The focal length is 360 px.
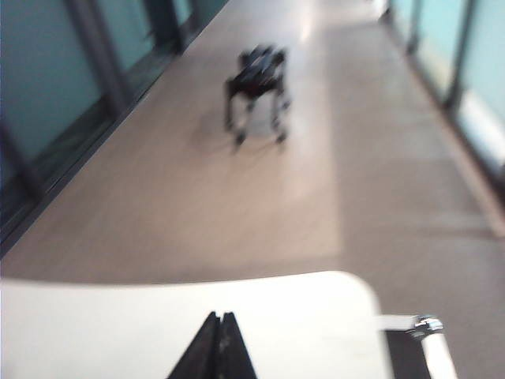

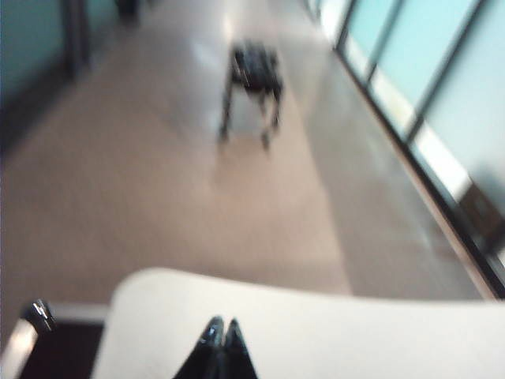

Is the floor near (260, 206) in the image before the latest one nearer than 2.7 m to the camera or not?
yes

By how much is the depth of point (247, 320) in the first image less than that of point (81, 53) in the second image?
1.99 m

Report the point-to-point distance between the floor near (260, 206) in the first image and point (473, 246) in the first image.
~0.93 m

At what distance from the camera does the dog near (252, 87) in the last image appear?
~2.10 m

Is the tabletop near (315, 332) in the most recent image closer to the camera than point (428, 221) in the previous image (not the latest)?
yes

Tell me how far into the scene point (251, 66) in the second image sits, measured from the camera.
~2.22 m

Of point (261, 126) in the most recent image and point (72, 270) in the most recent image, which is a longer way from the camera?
point (261, 126) in the most recent image

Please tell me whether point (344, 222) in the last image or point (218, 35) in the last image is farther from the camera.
point (218, 35) in the last image

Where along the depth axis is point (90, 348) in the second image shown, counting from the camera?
~0.60 m

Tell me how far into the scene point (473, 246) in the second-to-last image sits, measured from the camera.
~1.44 m

